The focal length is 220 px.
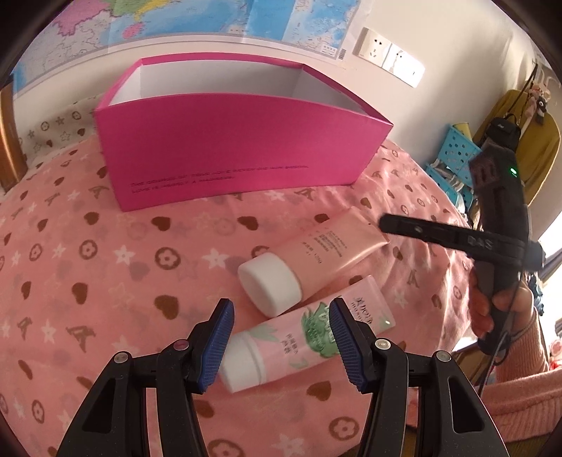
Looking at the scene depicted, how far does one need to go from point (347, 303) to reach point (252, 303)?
7.0 cm

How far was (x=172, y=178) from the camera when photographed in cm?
16.3

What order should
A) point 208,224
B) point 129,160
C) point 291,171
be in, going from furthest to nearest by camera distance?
point 291,171 → point 208,224 → point 129,160

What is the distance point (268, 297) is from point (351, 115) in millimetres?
180

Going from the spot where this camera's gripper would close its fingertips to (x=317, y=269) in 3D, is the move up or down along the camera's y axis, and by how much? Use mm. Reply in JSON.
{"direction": "up", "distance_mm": 20}

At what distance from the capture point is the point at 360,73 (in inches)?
14.42

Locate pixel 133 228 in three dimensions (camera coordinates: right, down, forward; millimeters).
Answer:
(-131, -17, 158)

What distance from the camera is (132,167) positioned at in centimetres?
13.3

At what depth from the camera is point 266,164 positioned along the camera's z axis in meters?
0.197

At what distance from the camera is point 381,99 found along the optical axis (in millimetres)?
445

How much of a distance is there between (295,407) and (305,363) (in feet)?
0.118

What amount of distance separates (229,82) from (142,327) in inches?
14.93

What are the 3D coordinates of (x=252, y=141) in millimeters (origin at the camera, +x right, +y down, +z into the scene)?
(-25, -89, 166)

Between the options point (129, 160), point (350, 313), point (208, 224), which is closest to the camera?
point (350, 313)

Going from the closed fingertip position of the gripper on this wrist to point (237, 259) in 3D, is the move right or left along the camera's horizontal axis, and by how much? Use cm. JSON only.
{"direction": "left", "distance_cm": 3.6}

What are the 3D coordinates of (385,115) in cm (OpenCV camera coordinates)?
(30.5, -38.9, 49.6)

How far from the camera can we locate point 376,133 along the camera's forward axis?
207mm

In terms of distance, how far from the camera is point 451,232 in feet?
0.413

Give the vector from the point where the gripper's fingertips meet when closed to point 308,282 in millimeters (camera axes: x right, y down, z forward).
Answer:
(18, -11, 14)

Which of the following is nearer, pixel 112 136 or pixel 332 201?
pixel 112 136

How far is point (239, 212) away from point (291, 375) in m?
0.147

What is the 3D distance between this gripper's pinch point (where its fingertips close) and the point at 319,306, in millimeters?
29

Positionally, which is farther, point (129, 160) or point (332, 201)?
point (332, 201)

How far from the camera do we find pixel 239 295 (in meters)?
0.154

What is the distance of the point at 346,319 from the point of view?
9.5 cm

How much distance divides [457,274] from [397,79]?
522 millimetres

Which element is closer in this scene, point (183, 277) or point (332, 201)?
point (183, 277)
